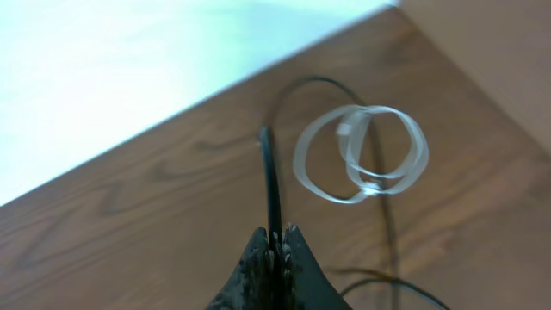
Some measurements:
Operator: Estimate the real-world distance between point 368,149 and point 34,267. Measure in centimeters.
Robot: About 49.8cm, straight-line.
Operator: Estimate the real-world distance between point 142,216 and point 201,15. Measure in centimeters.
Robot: About 28.1cm, straight-line.
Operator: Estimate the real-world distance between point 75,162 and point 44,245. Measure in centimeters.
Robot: About 12.7cm, straight-line.
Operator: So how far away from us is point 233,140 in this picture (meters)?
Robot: 0.416m or so.
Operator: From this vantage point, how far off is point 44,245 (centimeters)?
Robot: About 40.3cm.
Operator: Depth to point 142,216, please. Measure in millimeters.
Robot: Somewhere near 395mm.
